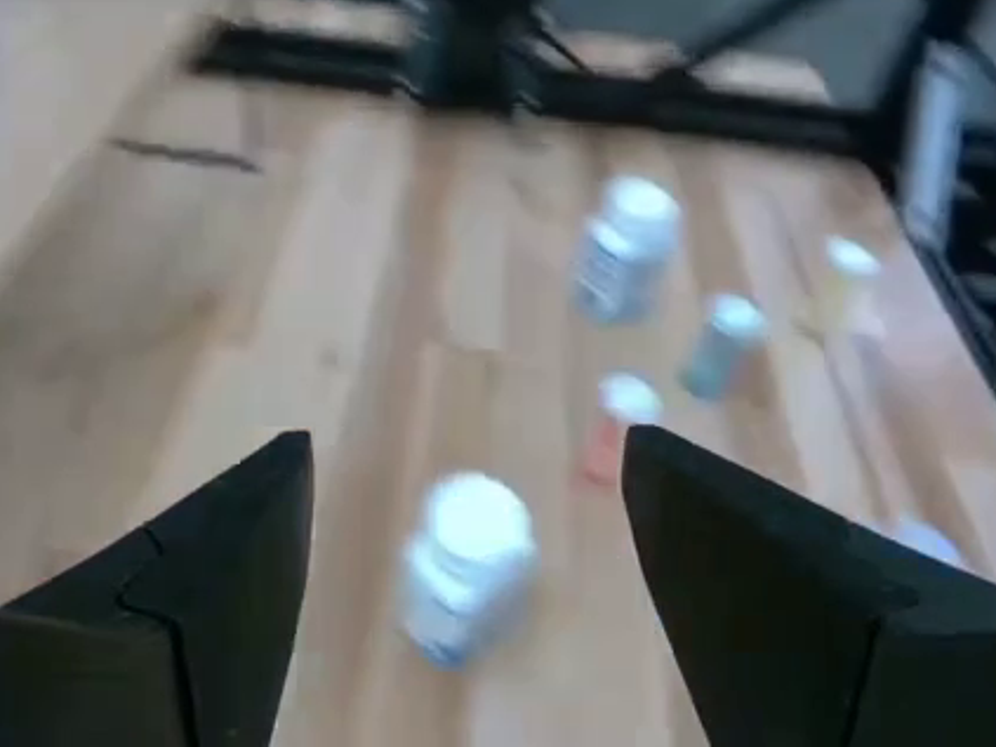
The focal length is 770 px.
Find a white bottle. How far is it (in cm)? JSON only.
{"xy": [472, 550], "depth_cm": 28.8}
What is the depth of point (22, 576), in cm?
35.4
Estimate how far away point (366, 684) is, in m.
0.33
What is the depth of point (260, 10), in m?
0.79
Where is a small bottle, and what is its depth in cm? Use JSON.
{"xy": [738, 326], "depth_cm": 42.3}
